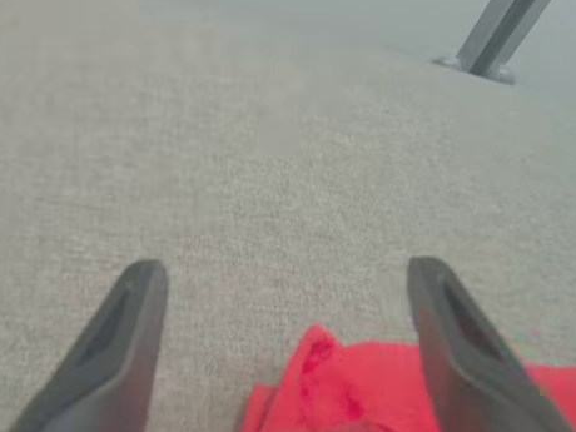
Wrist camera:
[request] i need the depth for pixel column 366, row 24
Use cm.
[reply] 65.7cm from the camera.
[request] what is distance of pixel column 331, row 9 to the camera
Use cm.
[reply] Estimated at 63.8cm.
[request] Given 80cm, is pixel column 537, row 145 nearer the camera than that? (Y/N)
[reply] Y.
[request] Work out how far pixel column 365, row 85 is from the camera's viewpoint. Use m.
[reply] Roughly 0.316m.
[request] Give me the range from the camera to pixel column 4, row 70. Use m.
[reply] It's roughly 0.237m from the lens.
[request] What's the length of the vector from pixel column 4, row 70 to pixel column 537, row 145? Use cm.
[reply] Around 25.9cm.
